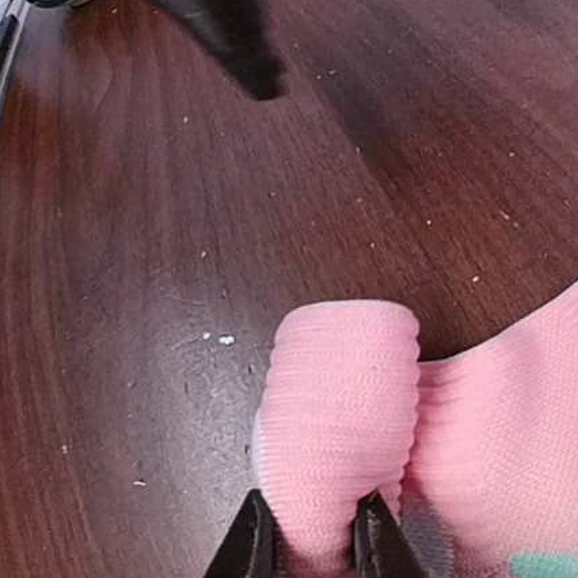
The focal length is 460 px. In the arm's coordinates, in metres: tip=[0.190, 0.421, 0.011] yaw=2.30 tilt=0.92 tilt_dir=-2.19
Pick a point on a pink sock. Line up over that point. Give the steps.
Pink sock: at (559, 402)
Spot straight below the gripper: (315, 508)
Error right in the picture: about 0.056 m
Error up in the picture: about 0.019 m
Picture right, in the arm's axes = (cos(yaw), sin(yaw)) = (cos(2.30), sin(2.30)) = (-0.666, 0.746)
Picture up, in the arm's axes = (-sin(yaw), cos(yaw)) = (-0.746, -0.666)
Move = error right * picture right + error up * picture up = 0.056 * (-0.666, 0.746) + 0.019 * (-0.746, -0.666) = (-0.051, 0.029) m
Target = tip + move = (0.190, 0.421) + (-0.051, 0.029) = (0.139, 0.450) m
Distance to move = sqrt((-0.051)^2 + 0.029^2) = 0.059 m
Lined up to begin with (within 0.02 m)? 0.059 >= 0.02, so no
